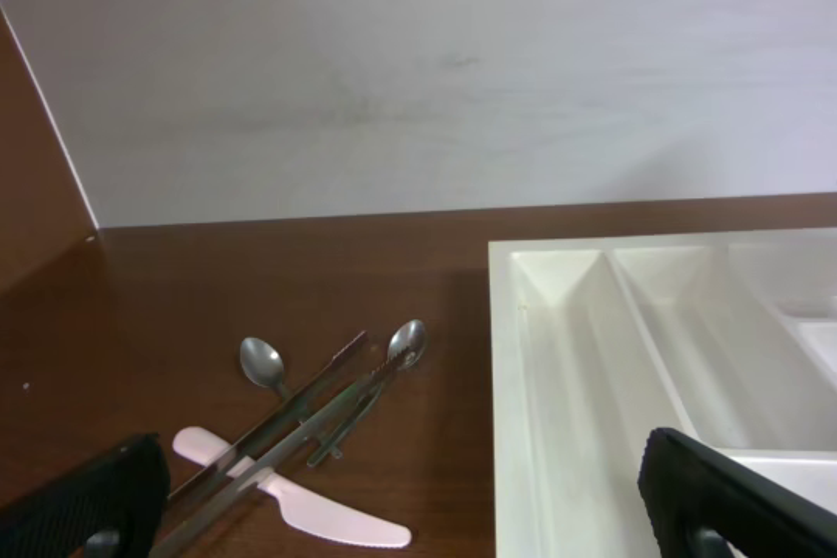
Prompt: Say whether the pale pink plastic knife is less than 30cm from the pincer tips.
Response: yes

